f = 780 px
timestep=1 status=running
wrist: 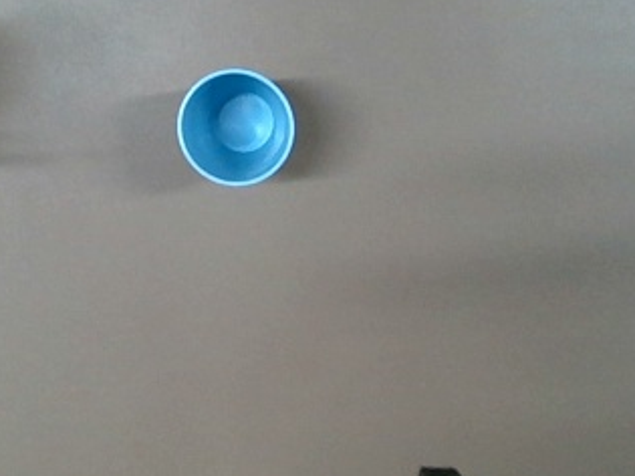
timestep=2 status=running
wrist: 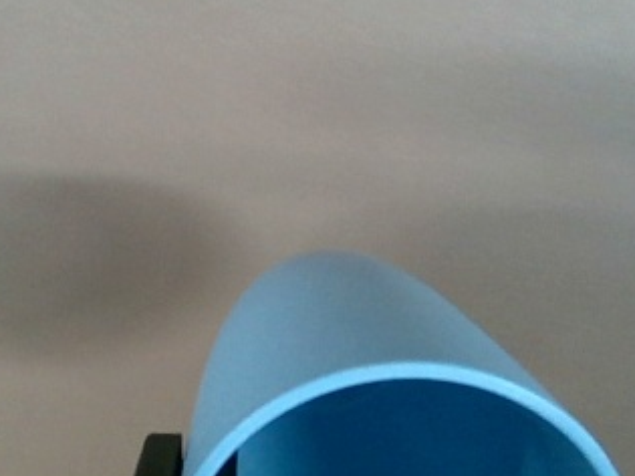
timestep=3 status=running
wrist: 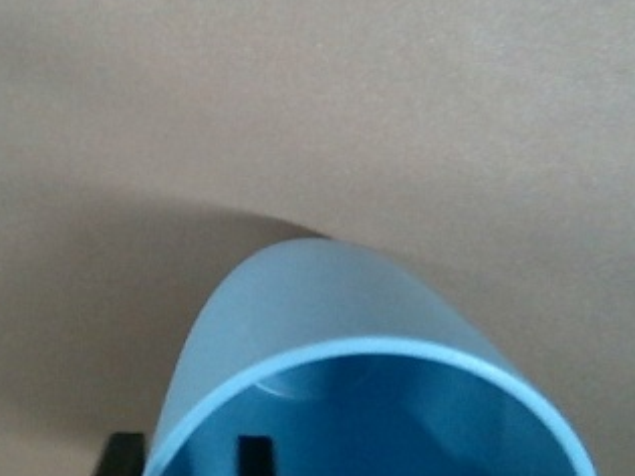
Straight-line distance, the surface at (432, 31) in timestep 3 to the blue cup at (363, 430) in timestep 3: 0.11 m.
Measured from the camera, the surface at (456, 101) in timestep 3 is 0.21 m away.
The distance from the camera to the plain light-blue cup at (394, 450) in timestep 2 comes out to 0.23 m.
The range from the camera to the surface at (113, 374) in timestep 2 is 0.33 m.
